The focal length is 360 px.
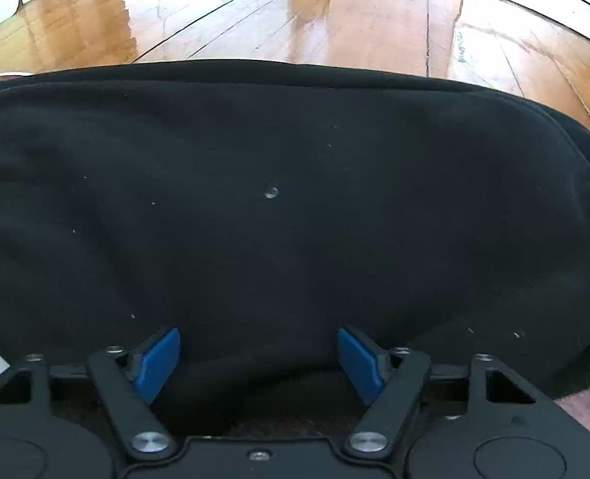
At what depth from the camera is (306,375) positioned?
14.3 centimetres

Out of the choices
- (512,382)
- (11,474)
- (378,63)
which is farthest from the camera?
(378,63)

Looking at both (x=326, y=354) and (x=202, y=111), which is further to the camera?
(x=202, y=111)

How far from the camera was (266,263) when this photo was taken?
0.166 m

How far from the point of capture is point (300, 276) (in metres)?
0.164

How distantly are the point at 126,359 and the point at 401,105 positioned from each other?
0.203 metres

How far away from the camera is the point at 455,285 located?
163 mm

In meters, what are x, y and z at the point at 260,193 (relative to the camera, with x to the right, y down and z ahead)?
(-0.017, -0.024, 0.187)

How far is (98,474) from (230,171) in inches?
6.73

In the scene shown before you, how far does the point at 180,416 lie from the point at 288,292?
70mm

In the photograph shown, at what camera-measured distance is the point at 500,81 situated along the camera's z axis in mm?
455

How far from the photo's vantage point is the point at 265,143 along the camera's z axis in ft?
0.673

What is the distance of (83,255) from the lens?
0.163 metres

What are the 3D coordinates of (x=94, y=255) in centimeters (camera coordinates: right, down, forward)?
(-9.9, 0.8, 16.4)

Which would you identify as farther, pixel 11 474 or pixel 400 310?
pixel 400 310

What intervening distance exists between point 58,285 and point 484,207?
22.2 cm

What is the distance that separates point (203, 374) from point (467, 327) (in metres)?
0.116

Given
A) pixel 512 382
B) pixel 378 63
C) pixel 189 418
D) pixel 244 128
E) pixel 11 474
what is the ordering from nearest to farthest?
pixel 11 474 < pixel 512 382 < pixel 189 418 < pixel 244 128 < pixel 378 63

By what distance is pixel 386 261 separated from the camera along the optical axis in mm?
168

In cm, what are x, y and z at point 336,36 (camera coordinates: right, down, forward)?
(7.0, -30.7, 49.9)

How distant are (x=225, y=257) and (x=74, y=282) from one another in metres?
0.076

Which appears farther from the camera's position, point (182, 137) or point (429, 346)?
point (182, 137)

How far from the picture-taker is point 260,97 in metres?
0.225
